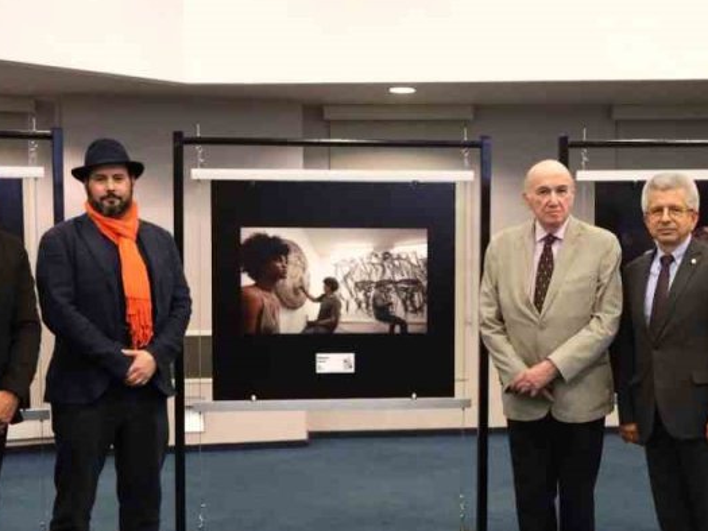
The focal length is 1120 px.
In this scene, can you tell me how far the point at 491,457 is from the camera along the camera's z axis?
8.00 meters

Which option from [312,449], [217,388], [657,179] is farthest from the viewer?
[312,449]

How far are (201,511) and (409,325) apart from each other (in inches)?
75.2

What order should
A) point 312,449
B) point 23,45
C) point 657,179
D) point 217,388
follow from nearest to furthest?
1. point 657,179
2. point 217,388
3. point 23,45
4. point 312,449

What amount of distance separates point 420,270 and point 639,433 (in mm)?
1330

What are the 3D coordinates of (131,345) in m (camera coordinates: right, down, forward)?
(-0.83, 0.30, 4.22)

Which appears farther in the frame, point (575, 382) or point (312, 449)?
point (312, 449)

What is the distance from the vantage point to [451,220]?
508cm

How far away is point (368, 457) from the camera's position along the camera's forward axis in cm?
809

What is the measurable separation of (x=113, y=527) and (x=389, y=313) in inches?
83.3

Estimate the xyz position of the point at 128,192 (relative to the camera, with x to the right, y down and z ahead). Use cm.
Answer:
(-82, -27, 418)

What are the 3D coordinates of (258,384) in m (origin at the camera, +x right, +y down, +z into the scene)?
(-0.43, 0.54, 5.04)

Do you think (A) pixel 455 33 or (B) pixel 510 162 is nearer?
(A) pixel 455 33

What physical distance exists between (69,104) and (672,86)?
176 inches

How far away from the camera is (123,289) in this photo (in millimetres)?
4173

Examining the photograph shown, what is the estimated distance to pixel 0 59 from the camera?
697 cm

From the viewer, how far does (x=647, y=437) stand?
4146 millimetres

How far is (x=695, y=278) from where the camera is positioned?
158 inches

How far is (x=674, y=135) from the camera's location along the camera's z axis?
9.34 m

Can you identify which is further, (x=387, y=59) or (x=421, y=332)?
(x=387, y=59)

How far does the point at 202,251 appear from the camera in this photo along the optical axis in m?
8.43

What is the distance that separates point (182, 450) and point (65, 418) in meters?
0.99

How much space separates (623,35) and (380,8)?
5.32 ft
